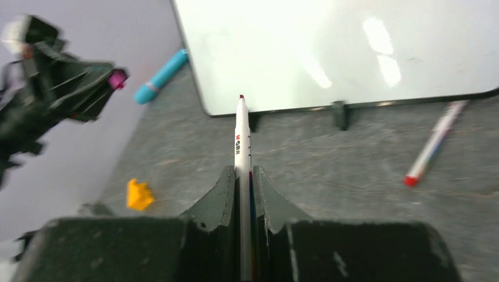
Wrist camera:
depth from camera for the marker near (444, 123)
241 millimeters.
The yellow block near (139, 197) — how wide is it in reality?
49 millimeters.
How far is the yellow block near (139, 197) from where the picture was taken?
502 millimeters.
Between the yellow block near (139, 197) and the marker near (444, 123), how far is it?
496 millimeters.
